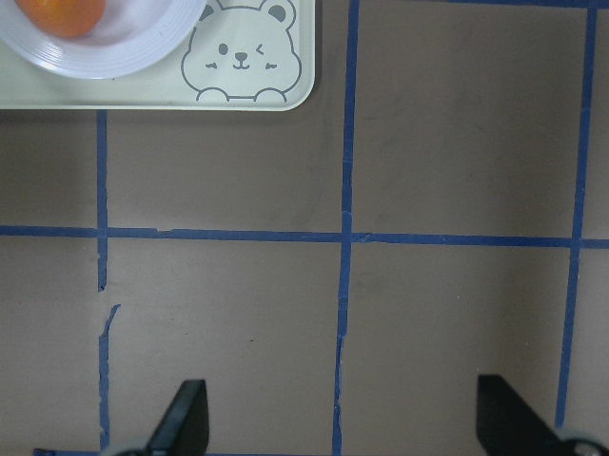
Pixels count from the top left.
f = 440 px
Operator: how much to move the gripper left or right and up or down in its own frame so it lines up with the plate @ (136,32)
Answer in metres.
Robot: In the gripper's frame, pointing the fingers straight at the plate @ (136,32) calls for a shift of 0.175 metres left and 0.214 metres up.
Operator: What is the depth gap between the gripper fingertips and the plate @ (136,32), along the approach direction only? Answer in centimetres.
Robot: Around 28.6 centimetres to go.
